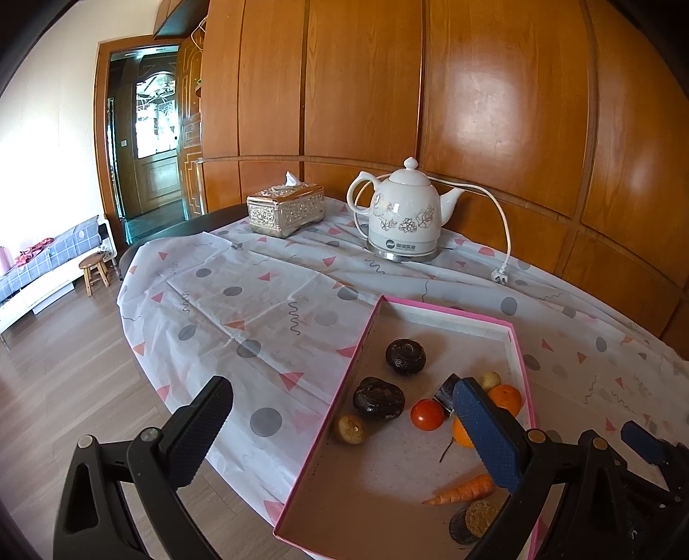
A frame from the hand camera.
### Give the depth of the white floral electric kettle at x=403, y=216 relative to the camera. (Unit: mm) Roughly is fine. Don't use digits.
four hundred forty-one millimetres

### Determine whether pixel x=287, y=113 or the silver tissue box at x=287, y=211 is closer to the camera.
the silver tissue box at x=287, y=211

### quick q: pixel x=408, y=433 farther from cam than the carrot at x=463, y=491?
yes

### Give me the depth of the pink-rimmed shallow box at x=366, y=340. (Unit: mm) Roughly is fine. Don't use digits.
two hundred eighty-seven millimetres

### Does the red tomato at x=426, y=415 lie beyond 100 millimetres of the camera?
yes

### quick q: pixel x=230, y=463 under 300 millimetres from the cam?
yes

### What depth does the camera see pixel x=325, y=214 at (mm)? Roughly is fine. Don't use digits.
six hundred eighty-eight millimetres

